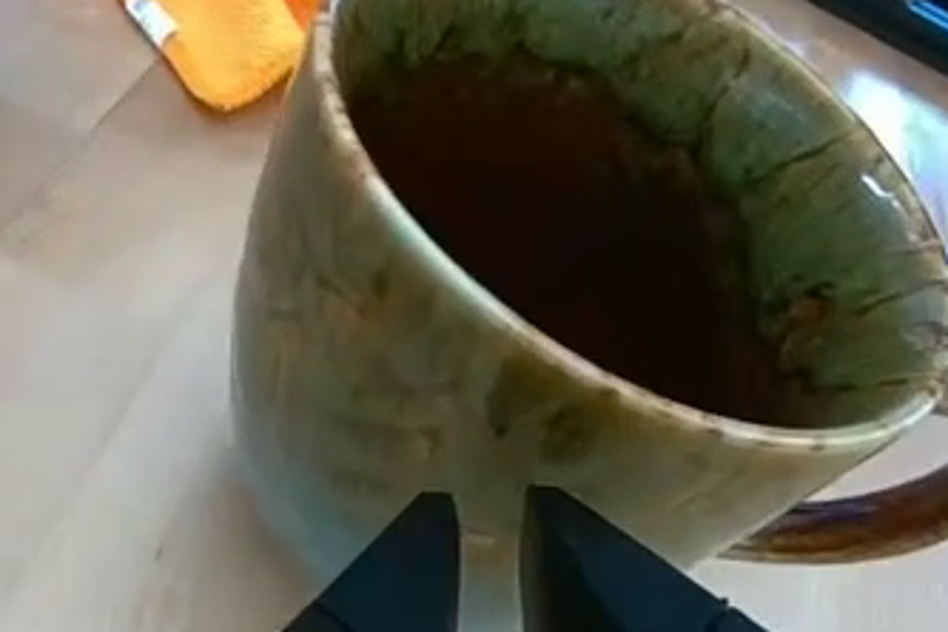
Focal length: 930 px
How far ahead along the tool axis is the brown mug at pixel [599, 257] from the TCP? 8.9 centimetres.
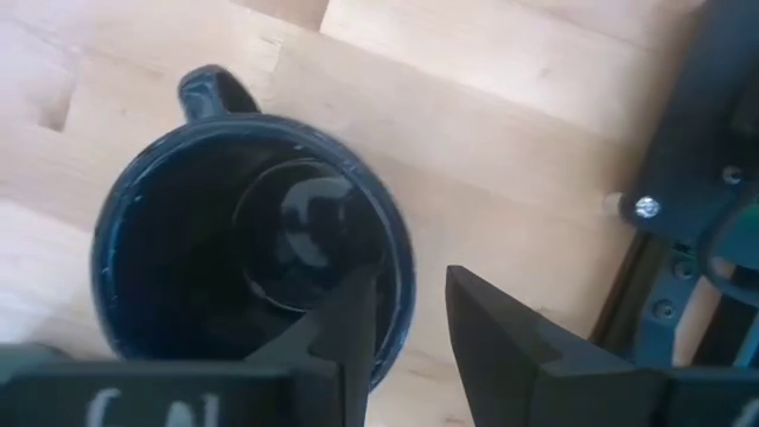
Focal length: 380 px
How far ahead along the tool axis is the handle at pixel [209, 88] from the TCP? 3.5 centimetres.
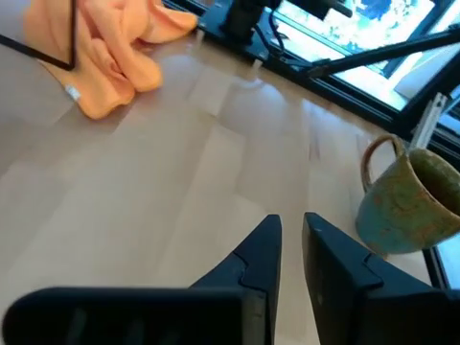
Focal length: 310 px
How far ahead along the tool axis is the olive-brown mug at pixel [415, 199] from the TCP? 18.5 centimetres.
